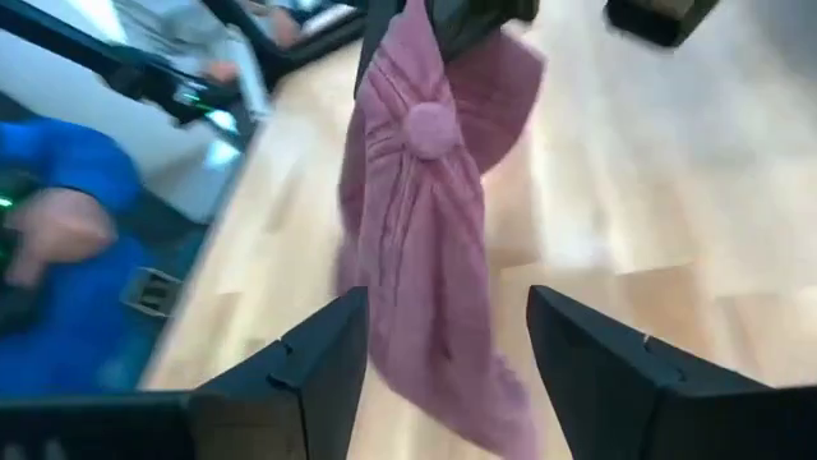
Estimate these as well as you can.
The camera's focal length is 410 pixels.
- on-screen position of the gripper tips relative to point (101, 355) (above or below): above
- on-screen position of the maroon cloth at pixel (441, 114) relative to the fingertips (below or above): above
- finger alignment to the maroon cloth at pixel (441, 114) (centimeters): left 0.3 and up 4.4
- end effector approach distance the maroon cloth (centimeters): 4.6
